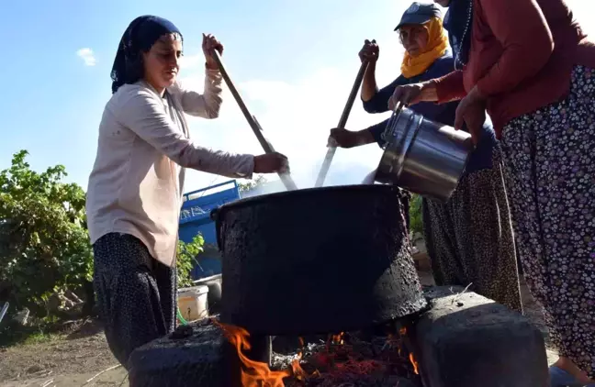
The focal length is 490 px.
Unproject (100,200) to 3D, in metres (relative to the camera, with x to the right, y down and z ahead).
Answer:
(-0.94, 0.03, 2.36)

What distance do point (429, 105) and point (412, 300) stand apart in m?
1.61

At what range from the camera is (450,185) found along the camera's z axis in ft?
7.36

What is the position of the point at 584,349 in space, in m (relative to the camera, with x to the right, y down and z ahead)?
(1.07, 0.59, 1.85)

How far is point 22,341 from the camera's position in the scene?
6.18 m

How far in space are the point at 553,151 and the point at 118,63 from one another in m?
2.08

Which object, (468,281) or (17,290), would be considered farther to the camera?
(17,290)

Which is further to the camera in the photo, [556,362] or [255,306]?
[556,362]

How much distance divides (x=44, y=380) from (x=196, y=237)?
345cm

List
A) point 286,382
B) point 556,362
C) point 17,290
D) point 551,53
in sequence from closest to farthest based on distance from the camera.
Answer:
point 551,53 → point 286,382 → point 556,362 → point 17,290

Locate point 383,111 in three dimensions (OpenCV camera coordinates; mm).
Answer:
(647, -619, 3729)

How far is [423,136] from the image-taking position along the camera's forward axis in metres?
2.22

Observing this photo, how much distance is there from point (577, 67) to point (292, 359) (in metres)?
1.89

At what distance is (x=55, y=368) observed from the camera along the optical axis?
4.85 metres

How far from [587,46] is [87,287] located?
283 inches

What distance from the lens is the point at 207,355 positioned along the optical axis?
1.75m

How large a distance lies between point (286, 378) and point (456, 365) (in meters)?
0.84

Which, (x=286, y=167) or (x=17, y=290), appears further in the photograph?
(x=17, y=290)

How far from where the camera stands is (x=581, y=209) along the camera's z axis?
1800 mm

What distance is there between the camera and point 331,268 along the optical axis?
1.75 meters

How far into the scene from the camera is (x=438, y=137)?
88.1 inches

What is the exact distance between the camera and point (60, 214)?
7.09 metres

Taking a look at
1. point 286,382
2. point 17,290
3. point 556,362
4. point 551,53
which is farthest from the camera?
point 17,290
